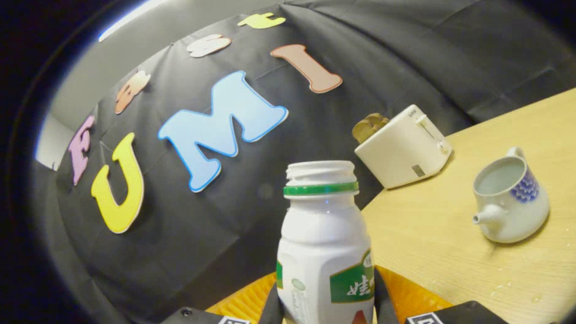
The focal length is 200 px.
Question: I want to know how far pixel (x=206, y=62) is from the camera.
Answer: 26.2 inches.

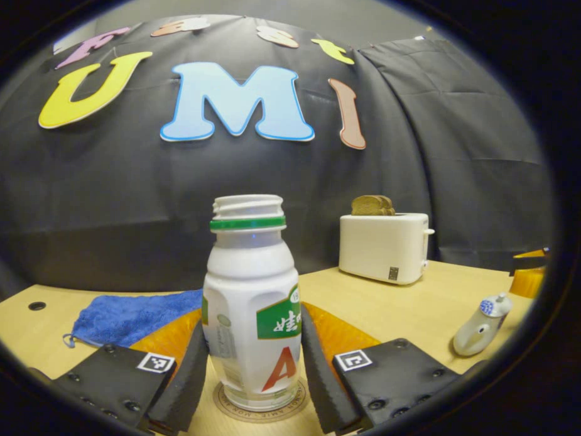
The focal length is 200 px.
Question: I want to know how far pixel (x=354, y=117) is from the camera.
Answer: 24.6 inches.

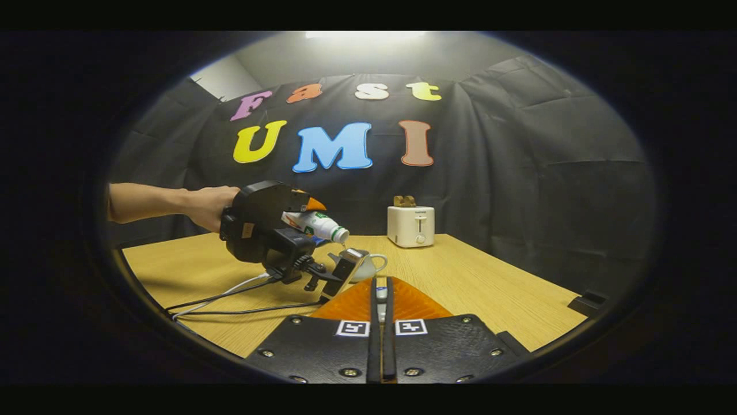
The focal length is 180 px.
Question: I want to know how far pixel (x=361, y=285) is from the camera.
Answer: 4.9 inches.

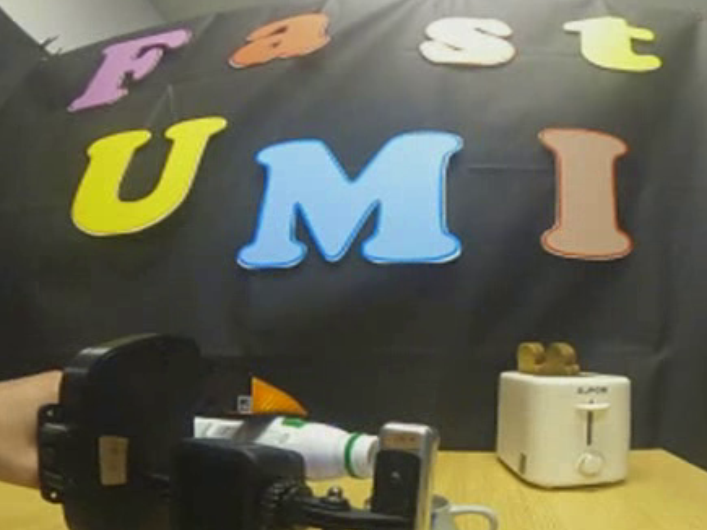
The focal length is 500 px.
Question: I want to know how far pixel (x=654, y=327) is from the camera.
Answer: 27.6 inches.

